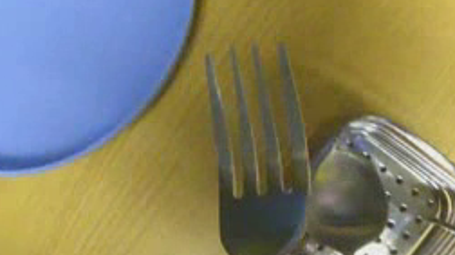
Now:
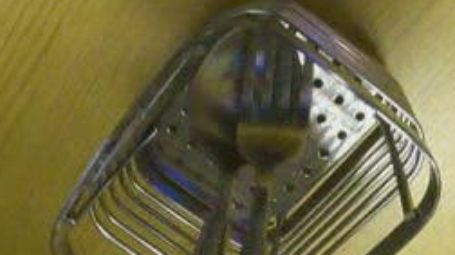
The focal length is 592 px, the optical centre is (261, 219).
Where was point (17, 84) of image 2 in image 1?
[141, 200]
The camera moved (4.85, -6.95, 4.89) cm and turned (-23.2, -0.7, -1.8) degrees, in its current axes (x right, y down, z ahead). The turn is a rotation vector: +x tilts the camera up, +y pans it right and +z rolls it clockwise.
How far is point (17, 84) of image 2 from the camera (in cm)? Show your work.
In image 1: (141, 200)
Lens distortion: too large to triangulate
Estimated depth ≈ 23.8 cm
